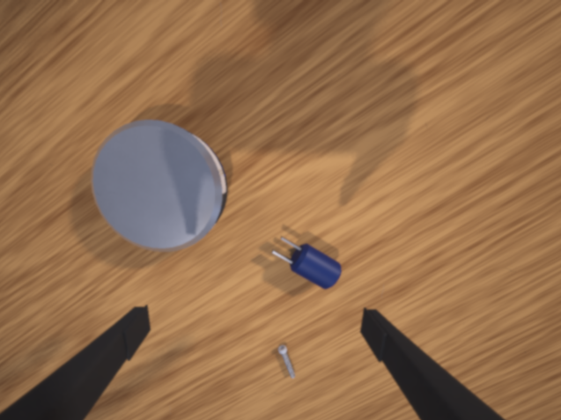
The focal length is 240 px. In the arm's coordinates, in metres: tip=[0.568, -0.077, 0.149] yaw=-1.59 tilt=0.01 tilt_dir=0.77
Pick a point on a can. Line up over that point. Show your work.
Can: at (158, 185)
Spot straight below the gripper: (258, 251)
Error right in the picture ≈ -0.065 m
Error up in the picture ≈ 0.055 m
Picture right, in the arm's axes = (cos(yaw), sin(yaw)) = (cos(-1.59), sin(-1.59)) = (-0.019, -1.000)
Picture up, in the arm's axes = (-sin(yaw), cos(yaw)) = (1.000, -0.019)
Move = error right · picture right + error up · picture up = -0.065 · (-0.019, -1.000) + 0.055 · (1.000, -0.019) = (0.056, 0.064) m
New position = tip + move = (0.568, -0.077) + (0.056, 0.064) = (0.624, -0.013) m
Length of the move = √(0.056² + 0.064²) = 0.085 m
Lined up before moving (within 0.02 m)? 0.085 ≥ 0.02, so no
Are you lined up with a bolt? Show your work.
Bolt: at (286, 360)
Spot straight below the gripper: (258, 251)
Error right in the picture ≈ 0.028 m
Error up in the picture ≈ -0.105 m
Picture right, in the arm's axes = (cos(yaw), sin(yaw)) = (cos(-1.59), sin(-1.59)) = (-0.019, -1.000)
Picture up, in the arm's axes = (-sin(yaw), cos(yaw)) = (1.000, -0.019)
Move = error right · picture right + error up · picture up = 0.028 · (-0.019, -1.000) + (-0.105) · (1.000, -0.019) = (-0.106, -0.026) m
New position = tip + move = (0.568, -0.077) + (-0.106, -0.026) = (0.462, -0.103) m
Length of the move = √((-0.106)² + (-0.026)²) = 0.109 m
Lined up (within 0.02 m)? 0.109 ≥ 0.02, so no
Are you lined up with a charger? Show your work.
Charger: at (313, 265)
Spot straight below the gripper: (258, 251)
Error right in the picture ≈ 0.041 m
Error up in the picture ≈ -0.002 m
Picture right, in the arm's axes = (cos(yaw), sin(yaw)) = (cos(-1.59), sin(-1.59)) = (-0.019, -1.000)
Picture up, in the arm's axes = (-sin(yaw), cos(yaw)) = (1.000, -0.019)
Move = error right · picture right + error up · picture up = 0.041 · (-0.019, -1.000) + (-0.002) · (1.000, -0.019) = (-0.003, -0.041) m
New position = tip + move = (0.568, -0.077) + (-0.003, -0.041) = (0.565, -0.118) m
Length of the move = √((-0.003)² + (-0.041)²) = 0.041 m
Lined up (within 0.02 m)? 0.041 ≥ 0.02, so no
